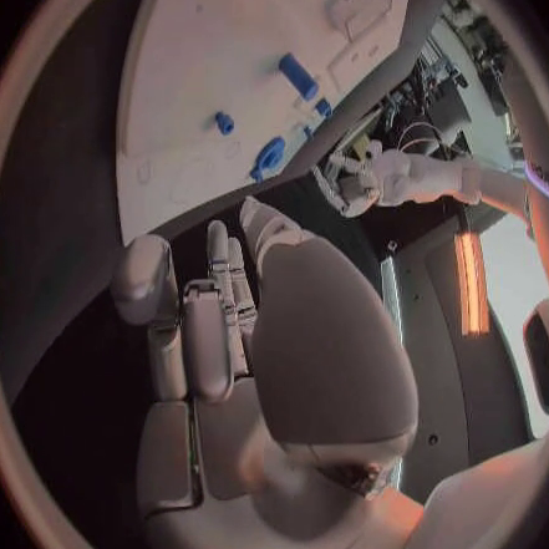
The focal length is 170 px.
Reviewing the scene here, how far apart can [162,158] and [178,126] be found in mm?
28

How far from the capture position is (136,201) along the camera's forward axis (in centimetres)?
12.5

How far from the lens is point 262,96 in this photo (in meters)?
0.144

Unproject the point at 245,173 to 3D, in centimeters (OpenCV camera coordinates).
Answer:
(-5.2, -14.5, 27.9)

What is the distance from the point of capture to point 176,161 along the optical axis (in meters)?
0.133

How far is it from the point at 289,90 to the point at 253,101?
0.187 feet

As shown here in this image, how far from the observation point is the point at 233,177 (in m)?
0.256

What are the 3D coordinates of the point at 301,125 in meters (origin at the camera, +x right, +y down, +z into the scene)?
(0.050, -0.227, 0.267)

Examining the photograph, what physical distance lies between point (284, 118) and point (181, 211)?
7.39 inches

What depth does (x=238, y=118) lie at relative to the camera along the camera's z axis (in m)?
0.152

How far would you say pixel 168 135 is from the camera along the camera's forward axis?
103 millimetres

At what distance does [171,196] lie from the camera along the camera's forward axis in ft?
0.550

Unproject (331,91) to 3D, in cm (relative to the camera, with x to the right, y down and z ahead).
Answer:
(9.5, -25.0, 21.0)

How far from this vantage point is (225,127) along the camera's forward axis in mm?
115

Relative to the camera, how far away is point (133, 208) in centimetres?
12.8

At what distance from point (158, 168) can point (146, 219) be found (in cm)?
6.1

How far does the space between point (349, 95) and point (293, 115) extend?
7.67 inches

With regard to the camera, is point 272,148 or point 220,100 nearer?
point 220,100

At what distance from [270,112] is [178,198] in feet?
0.482
